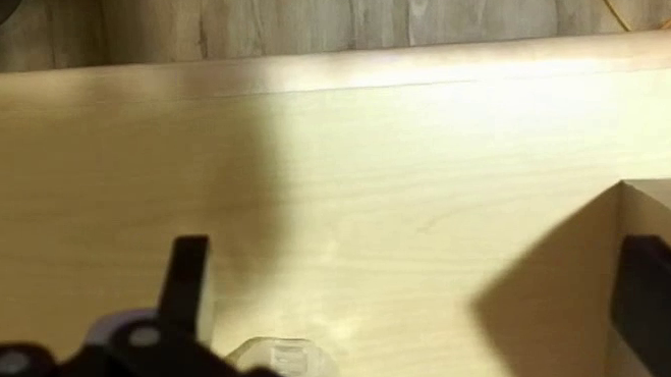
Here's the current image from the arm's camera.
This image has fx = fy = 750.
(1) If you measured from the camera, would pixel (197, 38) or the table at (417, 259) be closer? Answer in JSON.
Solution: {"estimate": "table at (417, 259)"}
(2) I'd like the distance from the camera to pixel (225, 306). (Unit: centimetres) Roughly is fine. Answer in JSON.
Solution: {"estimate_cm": 55}
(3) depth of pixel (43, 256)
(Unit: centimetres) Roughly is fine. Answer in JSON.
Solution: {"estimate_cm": 54}
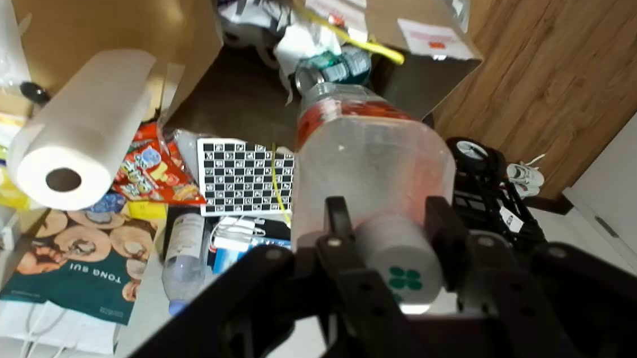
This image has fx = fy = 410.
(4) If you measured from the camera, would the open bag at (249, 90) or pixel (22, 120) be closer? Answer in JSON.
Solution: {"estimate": "open bag at (249, 90)"}
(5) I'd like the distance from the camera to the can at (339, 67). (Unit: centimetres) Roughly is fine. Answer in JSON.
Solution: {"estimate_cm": 55}
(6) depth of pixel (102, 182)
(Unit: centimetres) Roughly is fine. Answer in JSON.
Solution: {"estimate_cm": 55}
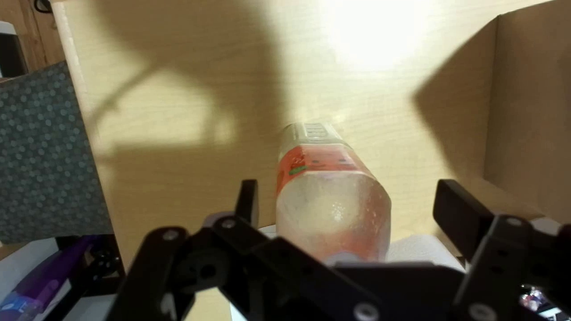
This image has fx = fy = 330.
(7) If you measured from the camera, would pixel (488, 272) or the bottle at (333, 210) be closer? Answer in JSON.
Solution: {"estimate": "pixel (488, 272)"}
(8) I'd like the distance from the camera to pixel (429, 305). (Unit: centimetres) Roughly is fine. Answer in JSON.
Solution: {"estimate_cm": 8}
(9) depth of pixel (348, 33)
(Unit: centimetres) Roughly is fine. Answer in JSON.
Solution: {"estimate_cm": 41}
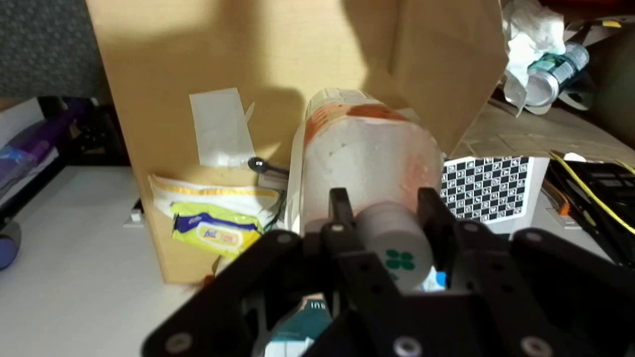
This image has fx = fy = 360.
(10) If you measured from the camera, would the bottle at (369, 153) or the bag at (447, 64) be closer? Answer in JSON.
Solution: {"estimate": "bottle"}
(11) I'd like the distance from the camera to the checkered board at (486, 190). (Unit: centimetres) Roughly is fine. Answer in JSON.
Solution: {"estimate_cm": 80}
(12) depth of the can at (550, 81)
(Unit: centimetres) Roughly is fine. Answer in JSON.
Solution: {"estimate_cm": 47}
